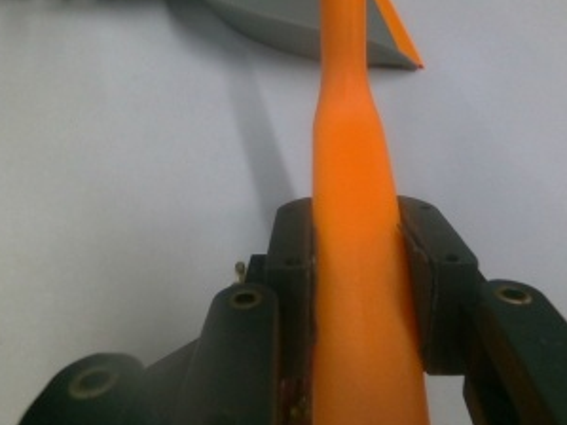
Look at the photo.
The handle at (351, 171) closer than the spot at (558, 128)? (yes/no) yes
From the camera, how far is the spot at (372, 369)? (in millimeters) around 73 mm
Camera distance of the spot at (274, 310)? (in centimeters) around 6.9 cm
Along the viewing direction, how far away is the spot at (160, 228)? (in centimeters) around 17.9 cm
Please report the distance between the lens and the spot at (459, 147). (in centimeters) around 21.4 cm
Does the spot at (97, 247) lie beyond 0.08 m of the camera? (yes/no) yes
